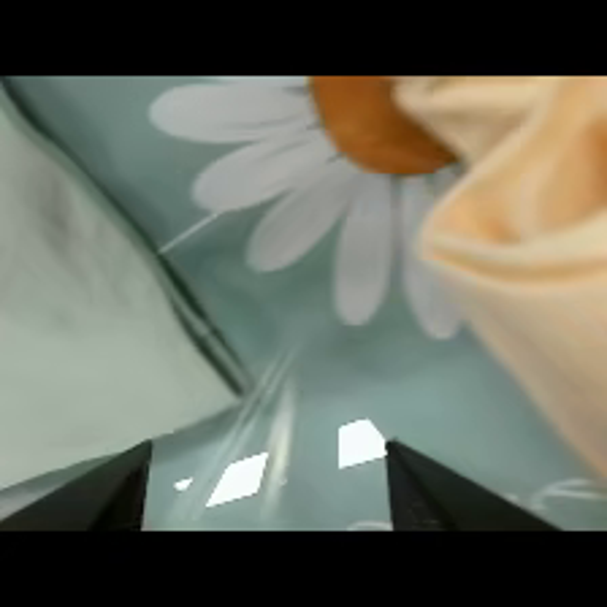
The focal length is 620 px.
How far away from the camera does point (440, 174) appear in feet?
0.466

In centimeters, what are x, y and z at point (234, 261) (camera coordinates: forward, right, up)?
(17.4, -0.8, 2.1)

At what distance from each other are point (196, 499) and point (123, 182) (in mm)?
125

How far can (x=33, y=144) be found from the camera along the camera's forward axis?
172mm

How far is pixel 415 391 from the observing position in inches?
6.95

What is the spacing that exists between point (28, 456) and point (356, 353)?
0.142 metres

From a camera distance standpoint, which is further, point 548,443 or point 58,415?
point 58,415

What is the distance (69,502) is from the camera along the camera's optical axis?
0.476 feet

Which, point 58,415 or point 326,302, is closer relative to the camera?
point 326,302

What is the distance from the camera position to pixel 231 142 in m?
0.156

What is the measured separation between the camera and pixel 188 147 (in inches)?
6.32

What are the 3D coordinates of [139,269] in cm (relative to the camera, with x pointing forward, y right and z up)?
(18.3, -3.7, 2.0)

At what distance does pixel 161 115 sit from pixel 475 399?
11.3 centimetres

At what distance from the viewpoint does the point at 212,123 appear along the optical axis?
15.5cm

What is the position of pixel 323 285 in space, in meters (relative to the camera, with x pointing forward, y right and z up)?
(0.168, 0.016, 0.014)

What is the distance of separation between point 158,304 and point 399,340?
7.2 cm

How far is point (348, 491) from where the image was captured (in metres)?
0.206

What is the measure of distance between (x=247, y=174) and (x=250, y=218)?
0.039 ft

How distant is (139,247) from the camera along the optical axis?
0.591 feet

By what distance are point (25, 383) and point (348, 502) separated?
123 millimetres
